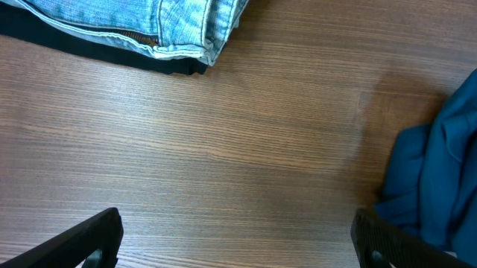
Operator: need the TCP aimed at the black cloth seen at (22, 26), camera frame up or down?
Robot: Up.
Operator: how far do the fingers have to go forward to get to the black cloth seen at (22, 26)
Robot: 7.4 inches.
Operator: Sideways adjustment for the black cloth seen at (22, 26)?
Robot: 8.4 inches to the left.
